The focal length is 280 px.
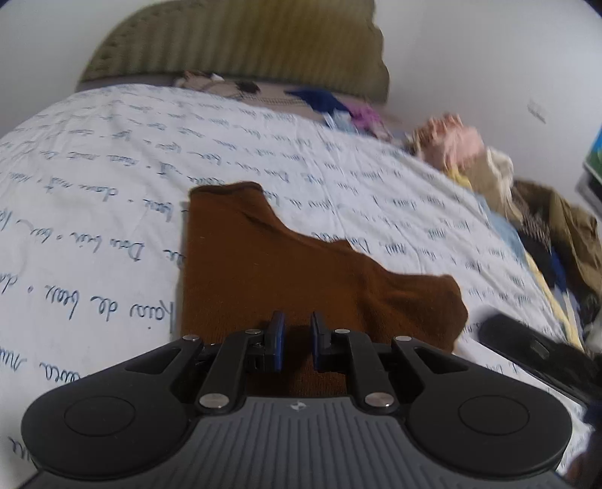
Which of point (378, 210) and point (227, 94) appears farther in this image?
point (227, 94)

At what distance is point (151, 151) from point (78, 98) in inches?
13.84

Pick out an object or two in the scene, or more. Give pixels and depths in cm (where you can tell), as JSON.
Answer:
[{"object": "small brown knit garment", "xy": [263, 271]}, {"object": "olive ribbed headboard", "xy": [241, 45], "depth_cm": 98.1}]

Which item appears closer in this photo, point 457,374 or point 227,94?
point 457,374

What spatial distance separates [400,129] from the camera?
150.8cm

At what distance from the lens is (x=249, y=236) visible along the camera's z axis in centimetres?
24.5

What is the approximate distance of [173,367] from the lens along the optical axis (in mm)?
74

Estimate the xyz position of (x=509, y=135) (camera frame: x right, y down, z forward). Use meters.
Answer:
(1.586, -0.866, 1.542)

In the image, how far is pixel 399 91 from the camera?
1980 mm

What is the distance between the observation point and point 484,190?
0.794m

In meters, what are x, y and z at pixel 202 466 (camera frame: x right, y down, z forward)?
(-0.018, 0.041, 0.041)

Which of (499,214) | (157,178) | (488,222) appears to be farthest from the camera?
(499,214)

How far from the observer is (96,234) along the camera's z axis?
21.1 cm

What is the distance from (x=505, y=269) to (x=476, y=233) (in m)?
0.099

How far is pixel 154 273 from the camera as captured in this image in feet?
0.718

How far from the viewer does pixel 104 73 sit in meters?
0.672

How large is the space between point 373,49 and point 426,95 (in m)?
0.633

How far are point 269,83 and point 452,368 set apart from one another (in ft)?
4.659
